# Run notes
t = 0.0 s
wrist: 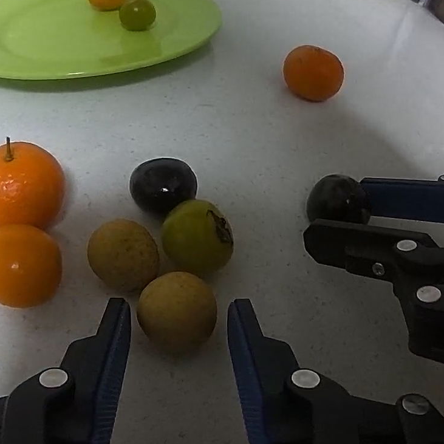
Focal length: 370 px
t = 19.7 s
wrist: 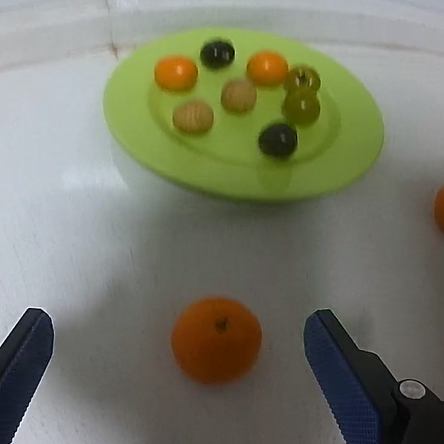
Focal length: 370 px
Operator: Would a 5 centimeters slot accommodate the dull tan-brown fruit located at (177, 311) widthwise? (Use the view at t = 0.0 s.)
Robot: yes
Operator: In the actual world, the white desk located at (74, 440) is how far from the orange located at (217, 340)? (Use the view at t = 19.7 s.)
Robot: 8.4 centimeters
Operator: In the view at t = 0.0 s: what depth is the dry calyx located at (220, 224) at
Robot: 13.4 centimeters
